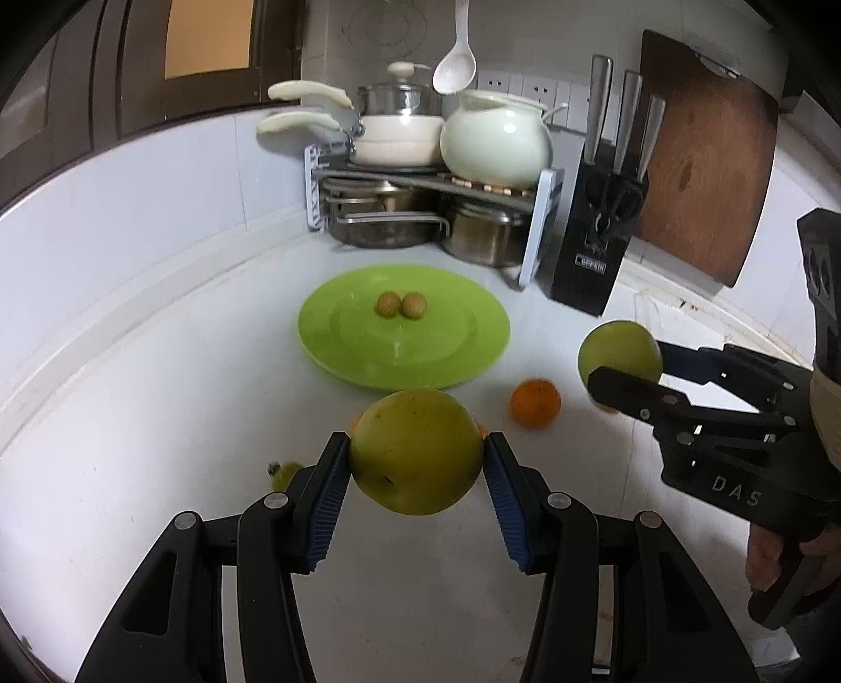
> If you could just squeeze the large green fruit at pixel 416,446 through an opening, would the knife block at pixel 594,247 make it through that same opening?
no
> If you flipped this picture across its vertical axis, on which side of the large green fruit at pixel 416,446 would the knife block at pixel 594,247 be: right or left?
left
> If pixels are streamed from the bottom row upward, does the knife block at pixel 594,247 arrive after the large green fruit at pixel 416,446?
yes
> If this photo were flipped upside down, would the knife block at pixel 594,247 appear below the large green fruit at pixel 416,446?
yes
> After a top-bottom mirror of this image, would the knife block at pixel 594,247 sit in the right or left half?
right
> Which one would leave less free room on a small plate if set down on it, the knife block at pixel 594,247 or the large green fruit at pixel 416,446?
the knife block
